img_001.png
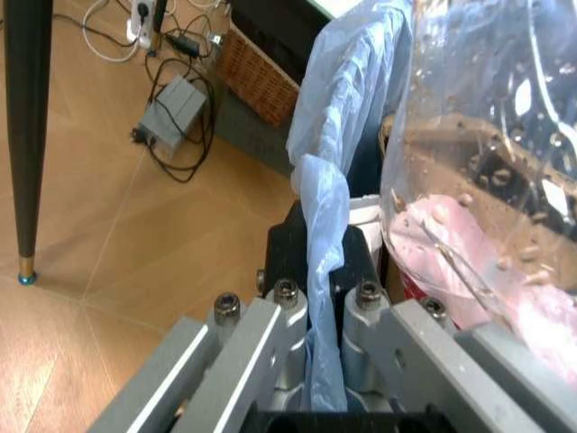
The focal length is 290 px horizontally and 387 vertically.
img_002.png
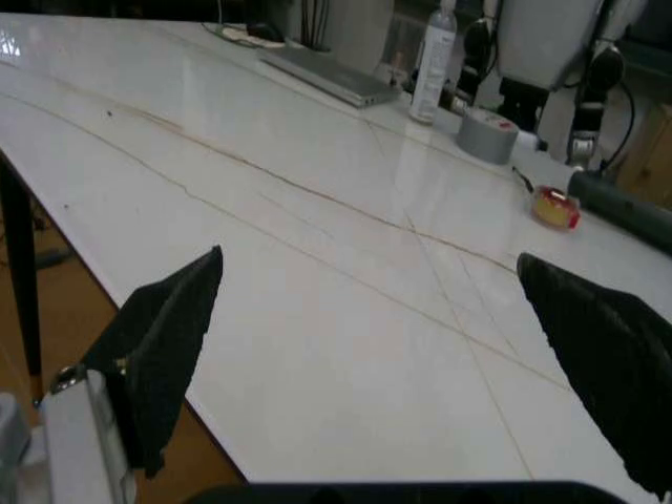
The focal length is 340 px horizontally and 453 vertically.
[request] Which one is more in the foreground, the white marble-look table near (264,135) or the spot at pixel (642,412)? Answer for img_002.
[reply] spot at pixel (642,412)
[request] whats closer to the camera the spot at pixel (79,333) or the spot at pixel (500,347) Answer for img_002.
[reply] spot at pixel (500,347)
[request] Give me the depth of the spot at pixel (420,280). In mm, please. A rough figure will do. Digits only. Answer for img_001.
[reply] 127
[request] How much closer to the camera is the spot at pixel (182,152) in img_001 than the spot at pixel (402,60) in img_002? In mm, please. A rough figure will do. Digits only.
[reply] 940
